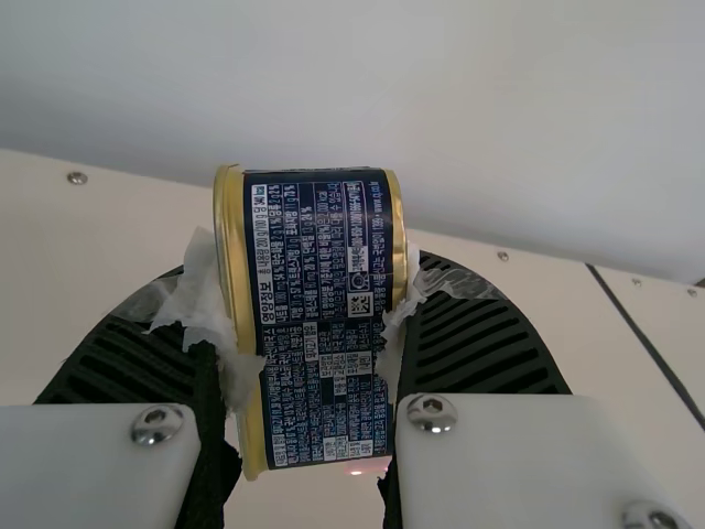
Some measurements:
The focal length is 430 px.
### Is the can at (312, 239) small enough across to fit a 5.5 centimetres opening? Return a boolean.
true

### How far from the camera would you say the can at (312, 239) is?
approximately 10.5 centimetres

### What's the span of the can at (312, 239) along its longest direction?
approximately 7.9 centimetres

